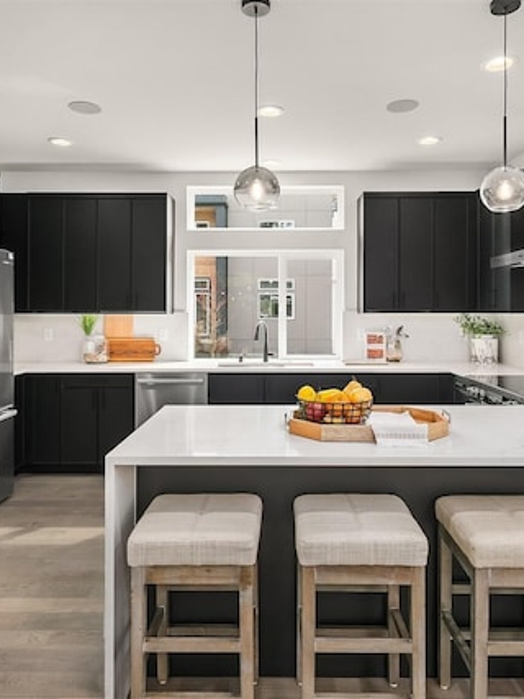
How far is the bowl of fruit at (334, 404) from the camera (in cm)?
238.9
